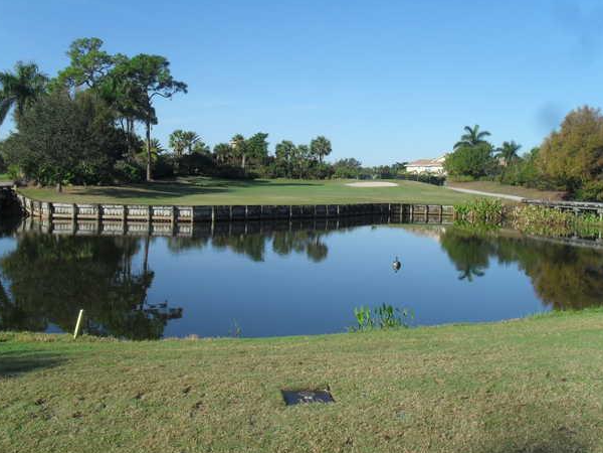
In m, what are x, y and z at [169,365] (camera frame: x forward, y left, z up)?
(8.21, 1.83, -1.93)

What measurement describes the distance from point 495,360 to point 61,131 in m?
47.9

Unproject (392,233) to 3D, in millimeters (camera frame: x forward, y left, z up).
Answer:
(42305, -6529, -469)

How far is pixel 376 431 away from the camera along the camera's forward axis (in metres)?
5.85

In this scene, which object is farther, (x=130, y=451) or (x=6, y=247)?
(x=6, y=247)

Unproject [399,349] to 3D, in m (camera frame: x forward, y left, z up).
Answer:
(9.69, -1.61, -2.02)

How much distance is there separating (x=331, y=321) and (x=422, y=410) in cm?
1024

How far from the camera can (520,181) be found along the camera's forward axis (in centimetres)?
7463

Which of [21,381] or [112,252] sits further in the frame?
[112,252]

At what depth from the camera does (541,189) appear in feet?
220

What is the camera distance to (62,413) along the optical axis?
618 cm

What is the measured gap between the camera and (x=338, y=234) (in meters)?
40.1

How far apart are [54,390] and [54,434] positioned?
1.32 metres

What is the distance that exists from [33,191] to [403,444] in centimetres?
5167

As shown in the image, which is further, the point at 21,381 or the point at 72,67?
the point at 72,67

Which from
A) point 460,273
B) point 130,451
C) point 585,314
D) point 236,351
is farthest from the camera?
point 460,273

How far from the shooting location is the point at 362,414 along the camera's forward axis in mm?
6275

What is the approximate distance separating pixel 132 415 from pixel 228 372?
1.84 meters

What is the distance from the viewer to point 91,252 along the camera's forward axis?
2845 cm

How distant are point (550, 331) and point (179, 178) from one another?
70.5m

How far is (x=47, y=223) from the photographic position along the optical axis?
4030 centimetres

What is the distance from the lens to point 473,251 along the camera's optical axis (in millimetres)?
33367

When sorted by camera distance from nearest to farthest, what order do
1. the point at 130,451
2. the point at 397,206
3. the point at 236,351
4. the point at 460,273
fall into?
the point at 130,451 < the point at 236,351 < the point at 460,273 < the point at 397,206
